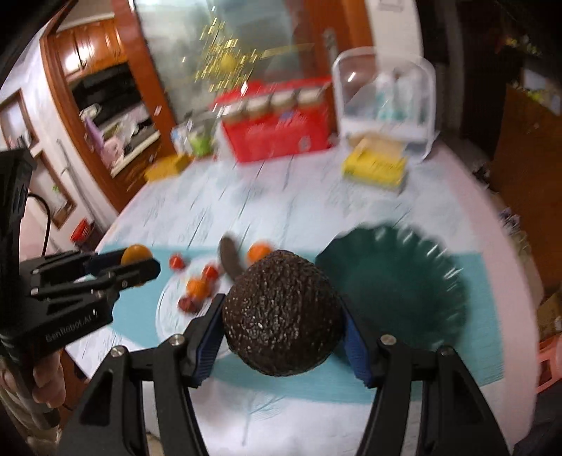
need distance the dark avocado at pixel (283, 312) to the green scalloped plate at pixel (397, 281)
I need it in m.
Answer:
0.261
The spot at (292, 365) — depth in m?
Answer:
0.083
depth from camera for the spot at (186, 220)
I need it in m.
Answer:
0.500
How far from the camera would you say the dark avocado at pixel (283, 312) is in m?
Answer:
0.085
What distance separates the spot at (292, 365) from the spot at (341, 201) in m?
Answer:
0.390
Work out how far the green scalloped plate at pixel (397, 281) is from the camera's viewpoint. I need it in m.
Answer:
0.281
Say how far the spot at (144, 148) is from the spot at (186, 220). I need it in m.
Answer:
1.469
Let me check the distance from the spot at (274, 345) to the spot at (292, 251). I need it in m.
Answer:
0.291
